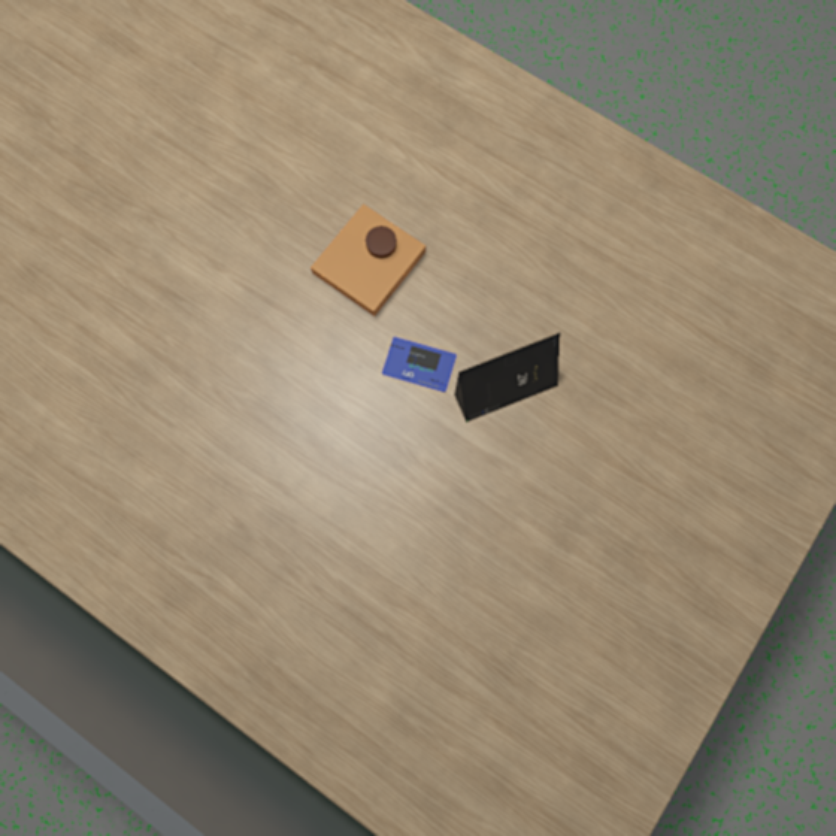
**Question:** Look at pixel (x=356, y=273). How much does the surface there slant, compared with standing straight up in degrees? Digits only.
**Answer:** 90

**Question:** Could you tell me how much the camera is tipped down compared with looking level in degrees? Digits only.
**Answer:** 76

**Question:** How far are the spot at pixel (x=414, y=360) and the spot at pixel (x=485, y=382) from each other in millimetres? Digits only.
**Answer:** 115

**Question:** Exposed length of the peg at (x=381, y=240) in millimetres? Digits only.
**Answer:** 12

